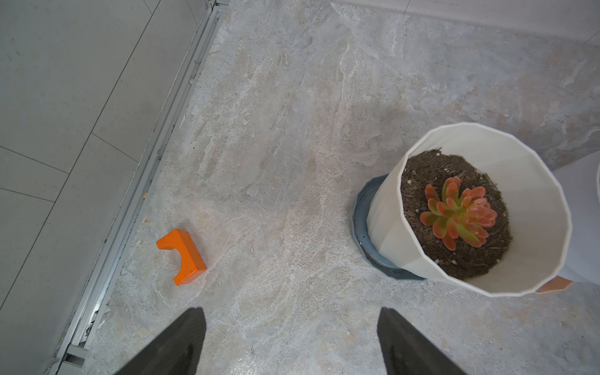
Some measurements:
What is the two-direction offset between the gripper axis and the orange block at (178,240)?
Left 14.4 cm and down 7.7 cm
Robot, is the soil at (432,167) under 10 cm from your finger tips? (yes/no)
No
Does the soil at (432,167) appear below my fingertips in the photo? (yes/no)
No
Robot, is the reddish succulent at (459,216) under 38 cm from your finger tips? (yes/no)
Yes
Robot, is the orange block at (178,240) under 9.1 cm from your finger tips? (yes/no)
No
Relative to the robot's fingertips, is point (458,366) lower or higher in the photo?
Lower
